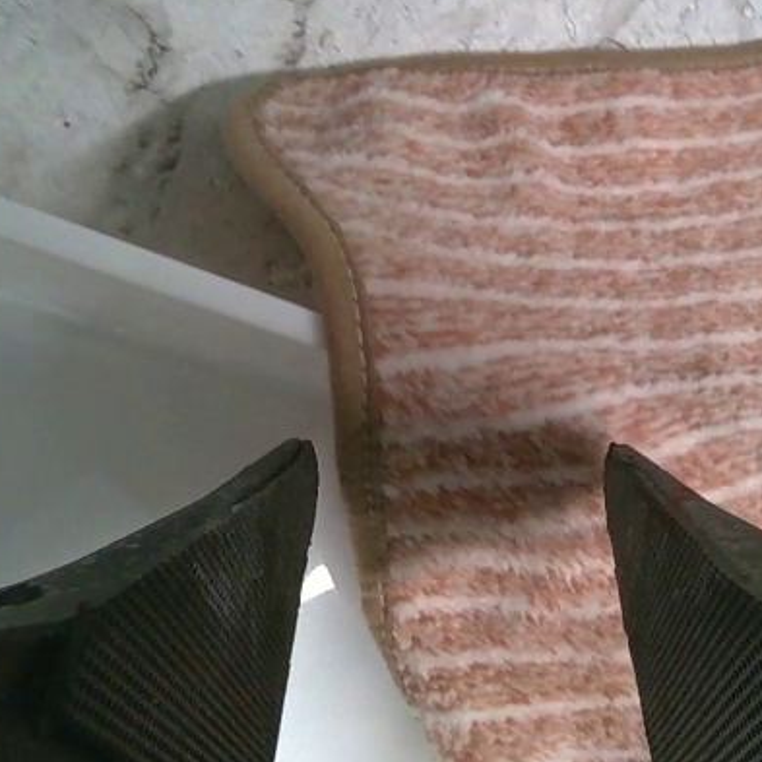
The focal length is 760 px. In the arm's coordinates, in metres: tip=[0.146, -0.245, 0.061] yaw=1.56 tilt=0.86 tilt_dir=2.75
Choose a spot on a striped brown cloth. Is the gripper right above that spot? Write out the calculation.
Striped brown cloth: pixel (681, 254)
Spot straight below the gripper: (422, 449)
Gap right in the image ≈ 0.092 m
Gap up in the image ≈ 0.043 m
Image right, in the arm's axes = (cos(yaw), sin(yaw)) = (cos(1.56), sin(1.56)) = (0.011, 1.000)
Image up, in the arm's axes = (-sin(yaw), cos(yaw)) = (-1.000, 0.011)
Move = gap right × image right + gap up × image up = 0.092 × (0.011, 1.000) + 0.043 × (-1.000, 0.011) = (-0.042, 0.092) m
Target = tip + move = (0.146, -0.245) + (-0.042, 0.092) = (0.104, -0.153) m
Distance to move = √((-0.042)² + 0.092²) = 0.101 m
Lined up (within 0.02 m)? 0.101 ≥ 0.02, so no
